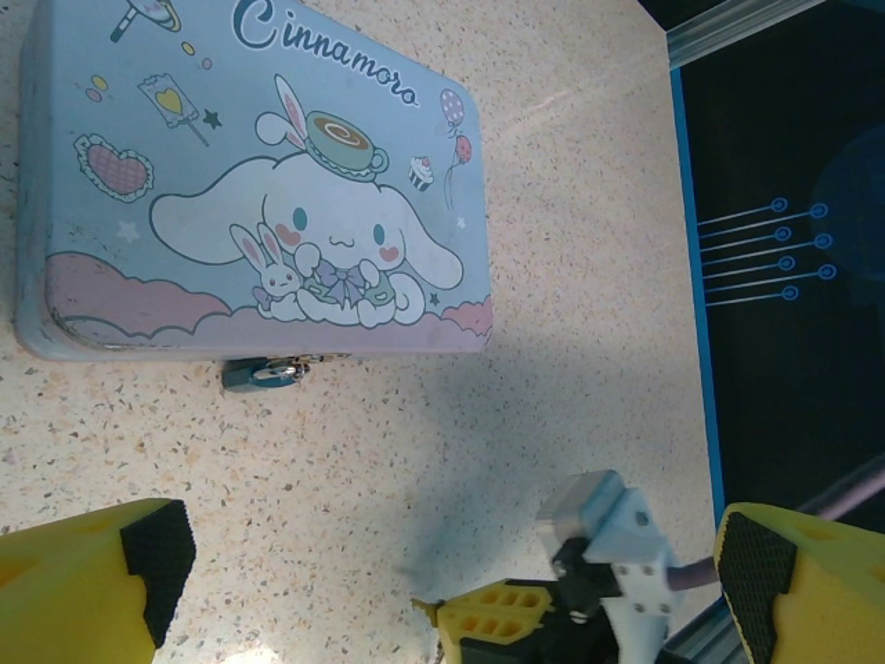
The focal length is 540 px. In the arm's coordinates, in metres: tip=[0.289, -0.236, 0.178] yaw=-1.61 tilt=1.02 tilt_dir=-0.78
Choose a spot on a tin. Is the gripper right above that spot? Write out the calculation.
Tin: at (250, 166)
Going straight down, the gripper lands at: (133, 481)
Error right in the image ≈ 0.000 m
Error up in the image ≈ 0.103 m
Image right, in the arm's axes = (cos(yaw), sin(yaw)) = (cos(-1.61), sin(-1.61)) = (-0.039, -0.999)
Image up, in the arm's axes = (-sin(yaw), cos(yaw)) = (0.999, -0.039)
Move = error right × image right + error up × image up = 0.000 × (-0.039, -0.999) + 0.103 × (0.999, -0.039) = (0.103, -0.004) m
Goal = tip + move = (0.289, -0.236) + (0.103, -0.004) = (0.392, -0.240) m
Length of the move = √(0.103² + (-0.004)²) = 0.103 m
Lined up (within 0.02 m)? 0.103 ≥ 0.02, so no
